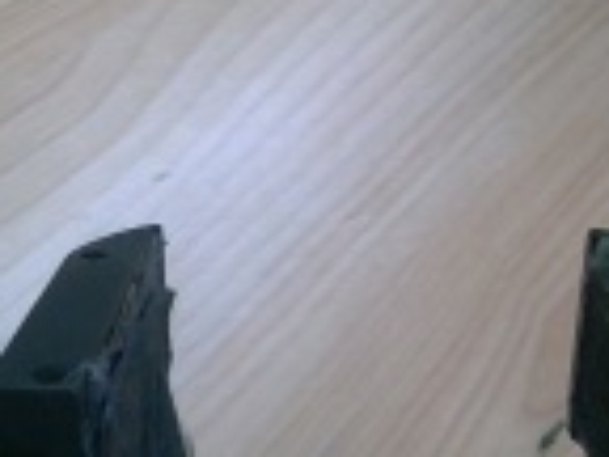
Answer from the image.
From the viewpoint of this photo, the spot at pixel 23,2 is 22 centimeters away.
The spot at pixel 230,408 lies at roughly 19 centimeters from the camera.
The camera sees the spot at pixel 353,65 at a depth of 23 centimeters.
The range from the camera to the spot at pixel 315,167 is 21 centimeters.
